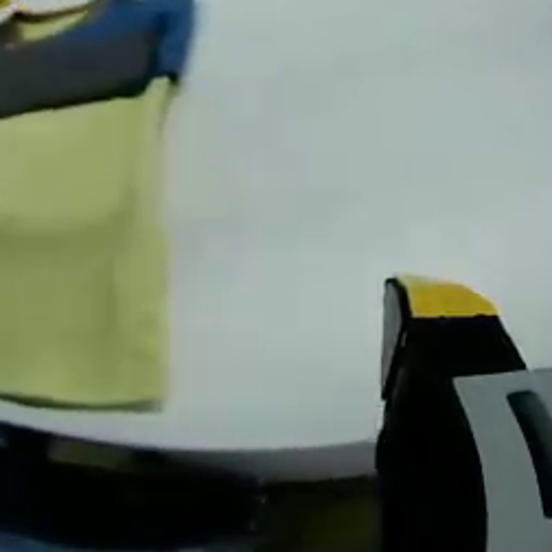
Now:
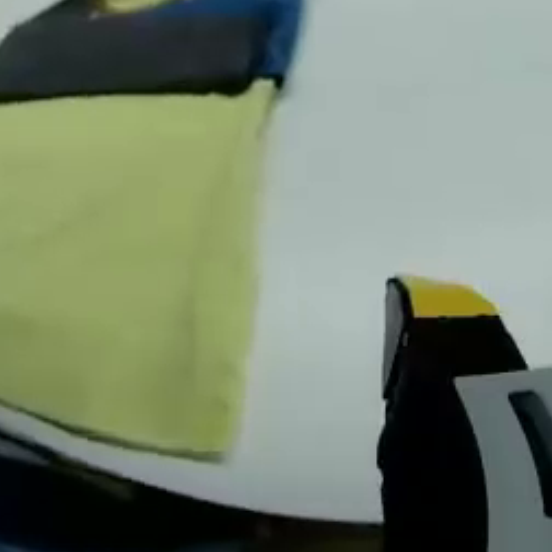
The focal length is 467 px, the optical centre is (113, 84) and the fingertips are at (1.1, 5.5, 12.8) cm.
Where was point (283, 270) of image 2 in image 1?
[189, 238]
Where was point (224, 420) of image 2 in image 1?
[150, 371]
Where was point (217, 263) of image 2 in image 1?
[129, 241]
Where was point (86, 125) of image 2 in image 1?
[8, 142]
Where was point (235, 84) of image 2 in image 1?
[134, 87]
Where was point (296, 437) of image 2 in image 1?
[219, 378]
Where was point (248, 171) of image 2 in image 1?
[151, 160]
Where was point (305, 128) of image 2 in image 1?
[203, 117]
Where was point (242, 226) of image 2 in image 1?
[147, 205]
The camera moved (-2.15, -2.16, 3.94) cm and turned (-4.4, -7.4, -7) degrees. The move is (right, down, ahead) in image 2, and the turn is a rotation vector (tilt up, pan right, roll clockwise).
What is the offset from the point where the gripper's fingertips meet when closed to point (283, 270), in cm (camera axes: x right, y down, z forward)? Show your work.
Same point in image 1: (189, 238)
Lens distortion: too large to triangulate
Depth ~ 21.6 cm
Right of the camera ~ 8.8 cm
Down from the camera ~ 9.6 cm
Offset = (right, down, depth) - fingertips = (8.8, 9.6, 21.6) - (1.1, 5.5, 12.8) = (7.7, 4.1, 8.8) cm
If I closed now, would that point be between the fingertips? no
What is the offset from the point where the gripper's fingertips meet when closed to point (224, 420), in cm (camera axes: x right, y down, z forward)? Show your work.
Same point in image 1: (150, 371)
Lens distortion: too large to triangulate
Depth ~ 16.3 cm
Right of the camera ~ 4.9 cm
Down from the camera ~ 14.9 cm
Offset = (right, down, depth) - fingertips = (4.9, 14.9, 16.3) - (1.1, 5.5, 12.8) = (3.8, 9.4, 3.5) cm
If I closed now, would that point be between the fingertips? no
